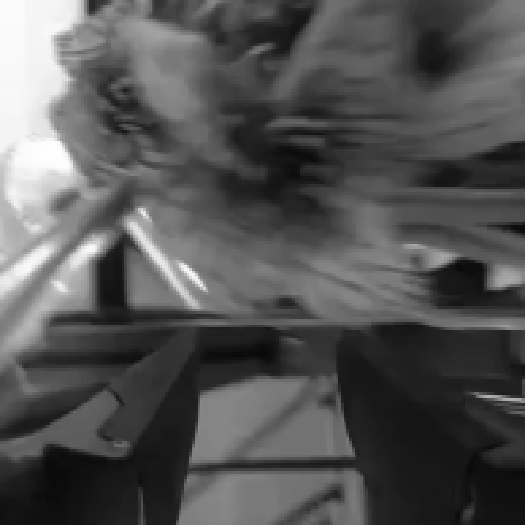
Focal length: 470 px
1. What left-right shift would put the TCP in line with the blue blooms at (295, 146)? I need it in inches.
right by 0.3
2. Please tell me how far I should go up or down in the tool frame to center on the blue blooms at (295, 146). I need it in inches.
up by 1.8
